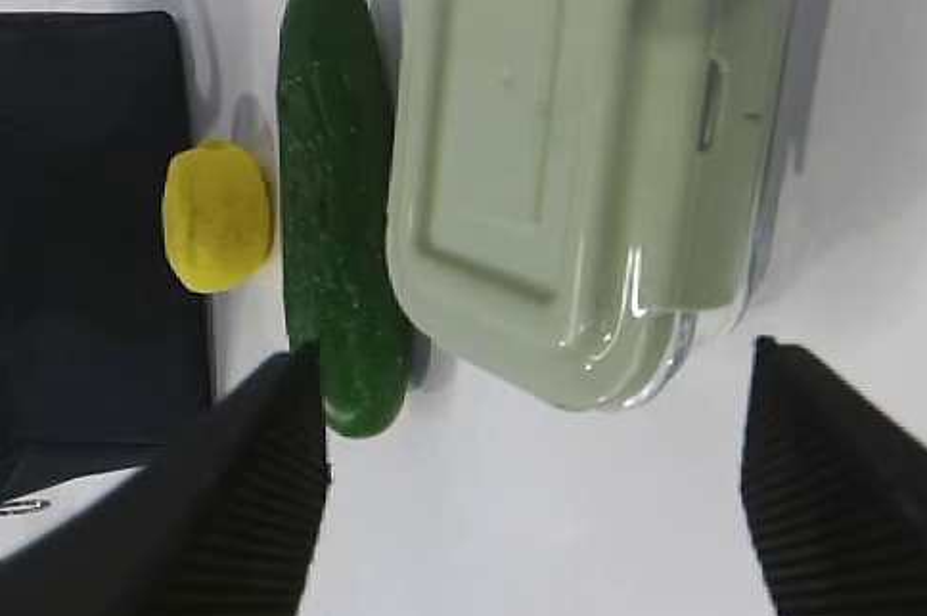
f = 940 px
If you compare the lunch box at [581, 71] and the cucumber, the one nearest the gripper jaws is the lunch box.
